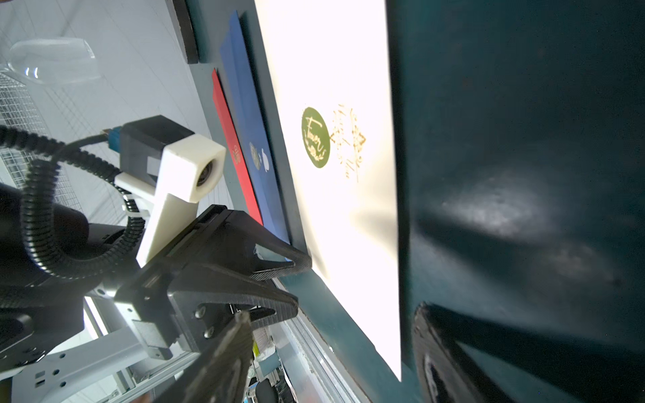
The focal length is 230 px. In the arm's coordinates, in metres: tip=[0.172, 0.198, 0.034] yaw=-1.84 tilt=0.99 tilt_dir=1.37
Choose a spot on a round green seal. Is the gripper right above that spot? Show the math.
Round green seal: pixel (314, 128)
Where the gripper would land: (383, 290)
Offset right in the image ≈ -0.059 m
Offset up in the image ≈ 0.061 m
Image right, in the arm's axes = (cos(yaw), sin(yaw)) = (cos(-1.84), sin(-1.84)) = (-0.266, -0.964)
Image up, in the arm's axes = (-sin(yaw), cos(yaw)) = (0.964, -0.266)
Move = offset right × image right + offset up × image up = -0.059 × (-0.266, -0.964) + 0.061 × (0.964, -0.266) = (0.074, 0.041) m
Target = tip + move = (0.172, 0.198) + (0.074, 0.041) = (0.246, 0.239) m
Distance to move = √(0.074² + 0.041²) = 0.085 m
Lined up (within 0.02 m)? 0.085 ≥ 0.02, so no
